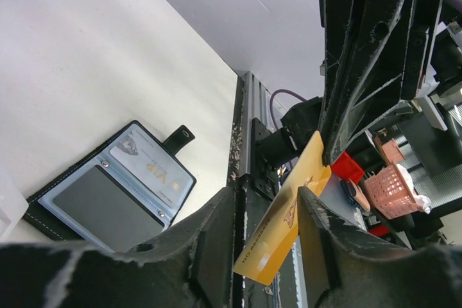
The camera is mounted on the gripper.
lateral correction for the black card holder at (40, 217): left
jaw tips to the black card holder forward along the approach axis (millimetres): 10
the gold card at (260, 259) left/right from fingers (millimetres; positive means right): -2
